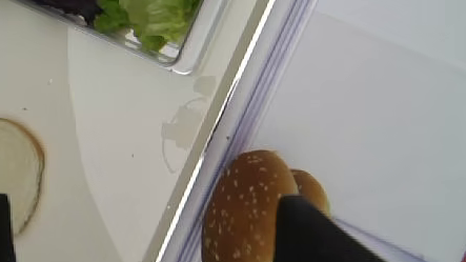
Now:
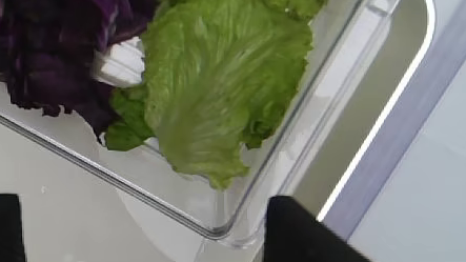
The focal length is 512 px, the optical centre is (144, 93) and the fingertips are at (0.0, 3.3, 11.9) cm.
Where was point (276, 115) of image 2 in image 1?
out of view
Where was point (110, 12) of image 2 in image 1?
out of view
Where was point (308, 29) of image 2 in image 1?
out of view
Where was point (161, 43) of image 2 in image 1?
out of view
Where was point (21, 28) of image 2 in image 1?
out of view
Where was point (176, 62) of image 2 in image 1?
out of view
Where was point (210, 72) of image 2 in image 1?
out of view
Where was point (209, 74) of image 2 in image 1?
out of view
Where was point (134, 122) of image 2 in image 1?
[113, 14]
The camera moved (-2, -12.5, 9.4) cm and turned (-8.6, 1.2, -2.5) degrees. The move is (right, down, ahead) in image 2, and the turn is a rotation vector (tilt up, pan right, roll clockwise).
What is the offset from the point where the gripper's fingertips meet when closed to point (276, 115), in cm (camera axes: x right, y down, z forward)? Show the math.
Match in image 1: out of view, so can't triangulate
Estimated depth ~ 21.5 cm
Right of the camera = (x - centre x) * depth / focal length = (276 - 144) * 21.5 / 512 = 5.5 cm
Down from the camera = (y - centre y) * depth / focal length = (115 - 93) * 21.5 / 512 = 0.9 cm
From the fingertips = (right, down, depth) - fingertips = (5.5, 0.9, 21.5) - (0.0, 3.3, 11.9) = (5.5, -2.4, 9.6) cm
Would the fingertips close on that exact spot? no
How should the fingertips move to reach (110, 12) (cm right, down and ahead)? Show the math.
Match in image 1: out of view, so can't triangulate
Estimated depth ~ 25.1 cm
Right of the camera = (x - centre x) * depth / focal length = (110 - 144) * 25.1 / 512 = -1.7 cm
Down from the camera = (y - centre y) * depth / focal length = (12 - 93) * 25.1 / 512 = -4.0 cm
From the fingertips = (right, down, depth) - fingertips = (-1.7, -4.0, 25.1) - (0.0, 3.3, 11.9) = (-1.7, -7.3, 13.2) cm
Would the fingertips close on that exact spot? no
